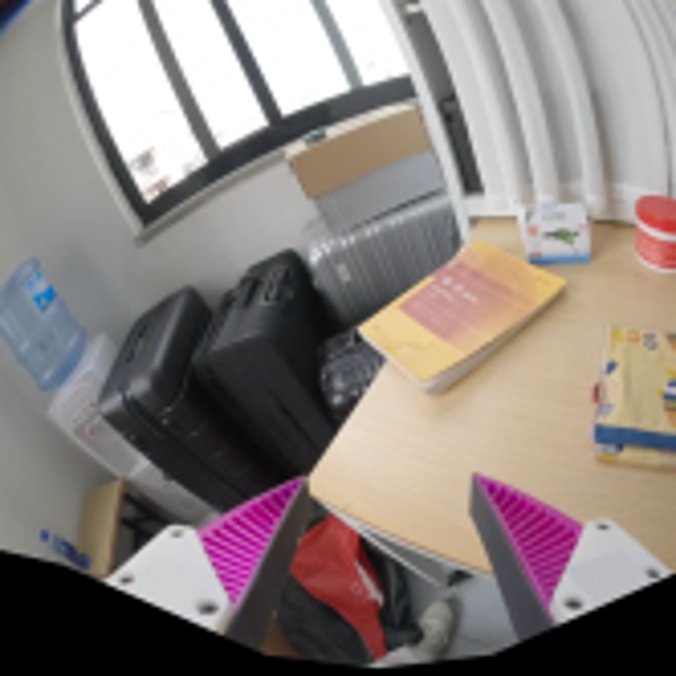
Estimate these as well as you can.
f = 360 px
Point to a light wooden table, then give the depth in m. <535, 421>, 0.296m
